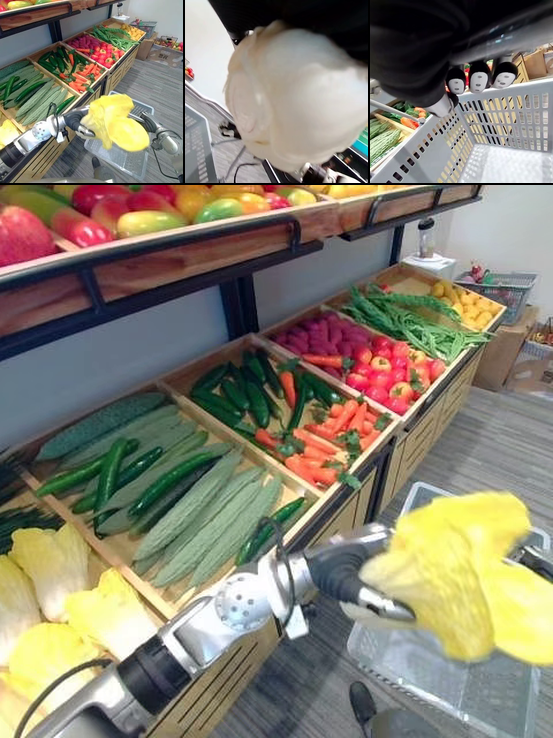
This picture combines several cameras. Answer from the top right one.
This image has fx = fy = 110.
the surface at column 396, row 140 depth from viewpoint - 450 mm
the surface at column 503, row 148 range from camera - 329 mm
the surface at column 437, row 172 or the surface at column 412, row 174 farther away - the surface at column 437, row 172
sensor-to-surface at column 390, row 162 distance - 181 mm
